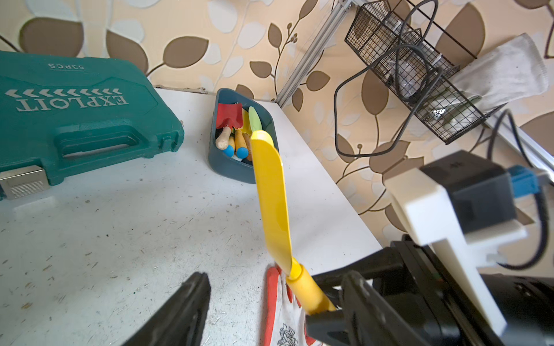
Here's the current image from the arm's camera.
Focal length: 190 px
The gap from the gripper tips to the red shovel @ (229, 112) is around 43.7 centimeters.
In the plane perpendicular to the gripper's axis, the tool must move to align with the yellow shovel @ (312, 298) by 2.7 centimeters right and 5.7 centimeters down.
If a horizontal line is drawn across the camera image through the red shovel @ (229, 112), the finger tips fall below it.
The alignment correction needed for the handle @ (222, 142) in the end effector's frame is 10.4 centimeters left and 3.2 centimeters down.
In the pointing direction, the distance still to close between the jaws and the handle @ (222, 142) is 29.5 centimeters.
